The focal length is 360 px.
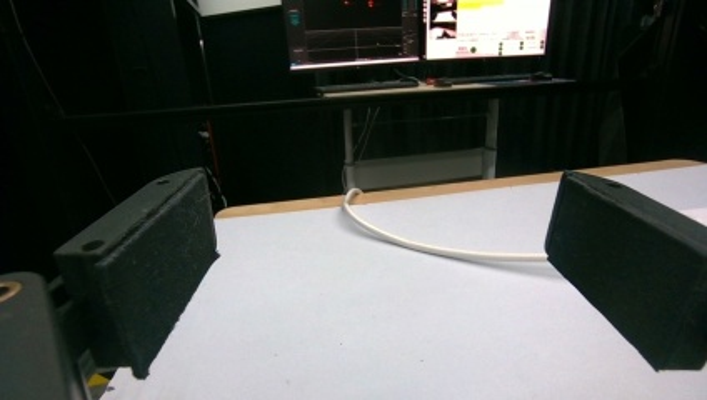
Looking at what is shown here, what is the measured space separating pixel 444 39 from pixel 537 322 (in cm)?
174.8

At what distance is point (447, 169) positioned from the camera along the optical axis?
2.02 m

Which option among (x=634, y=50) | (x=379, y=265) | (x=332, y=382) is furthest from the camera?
(x=634, y=50)

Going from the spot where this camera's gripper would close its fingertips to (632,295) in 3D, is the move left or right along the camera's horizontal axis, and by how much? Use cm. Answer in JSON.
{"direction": "right", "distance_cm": 4.6}

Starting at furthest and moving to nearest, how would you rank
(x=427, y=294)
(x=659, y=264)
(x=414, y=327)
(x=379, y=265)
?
(x=379, y=265) → (x=427, y=294) → (x=414, y=327) → (x=659, y=264)

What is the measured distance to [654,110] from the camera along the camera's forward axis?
1287 mm

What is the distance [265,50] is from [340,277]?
1886 millimetres

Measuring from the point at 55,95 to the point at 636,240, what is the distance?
1447mm

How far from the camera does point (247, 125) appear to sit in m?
2.01

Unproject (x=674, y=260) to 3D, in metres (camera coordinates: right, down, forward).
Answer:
(0.057, 0.011, 0.063)

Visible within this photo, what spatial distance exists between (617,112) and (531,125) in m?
0.83

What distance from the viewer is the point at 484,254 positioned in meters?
0.30

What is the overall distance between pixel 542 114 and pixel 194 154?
79.38 inches

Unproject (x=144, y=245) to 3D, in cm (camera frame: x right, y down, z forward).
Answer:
(-3.8, 0.9, 6.6)

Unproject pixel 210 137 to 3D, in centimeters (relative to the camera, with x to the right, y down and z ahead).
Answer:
(-79.1, -34.6, 202.2)

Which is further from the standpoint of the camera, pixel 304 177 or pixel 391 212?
pixel 304 177

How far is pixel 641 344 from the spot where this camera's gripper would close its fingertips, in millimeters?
66

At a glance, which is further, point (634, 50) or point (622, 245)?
point (634, 50)

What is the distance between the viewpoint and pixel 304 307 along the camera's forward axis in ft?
0.84

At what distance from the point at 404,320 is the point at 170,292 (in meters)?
0.19

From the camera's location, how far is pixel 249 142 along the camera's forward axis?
203.5cm

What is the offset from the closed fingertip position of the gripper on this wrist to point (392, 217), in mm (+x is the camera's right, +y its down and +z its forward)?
(35, 14, 297)

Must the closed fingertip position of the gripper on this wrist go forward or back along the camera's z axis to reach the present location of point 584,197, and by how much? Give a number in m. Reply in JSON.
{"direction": "back", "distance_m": 0.028}

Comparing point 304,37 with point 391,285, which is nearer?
point 391,285

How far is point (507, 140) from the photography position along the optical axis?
229.0 cm

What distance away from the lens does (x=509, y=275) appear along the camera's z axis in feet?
0.92

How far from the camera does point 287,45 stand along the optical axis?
1603 millimetres
